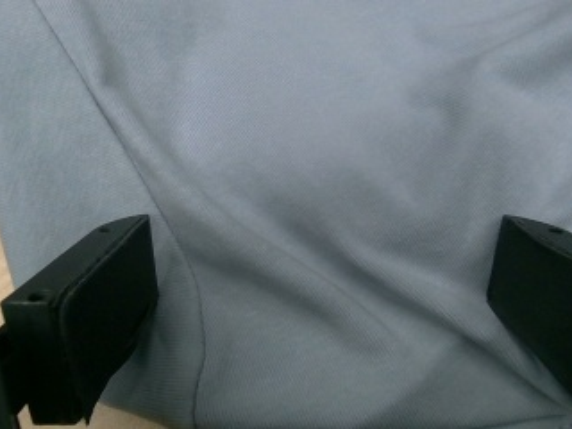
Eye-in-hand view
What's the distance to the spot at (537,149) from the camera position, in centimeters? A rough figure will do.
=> Roughly 10cm.
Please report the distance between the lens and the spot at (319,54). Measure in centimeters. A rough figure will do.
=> 13cm.
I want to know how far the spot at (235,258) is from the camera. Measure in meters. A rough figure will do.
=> 0.10m from the camera.
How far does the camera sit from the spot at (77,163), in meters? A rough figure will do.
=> Somewhere near 0.11m.
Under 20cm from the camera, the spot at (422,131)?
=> Yes.
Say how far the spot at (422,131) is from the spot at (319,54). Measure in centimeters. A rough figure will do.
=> The distance is about 4cm.
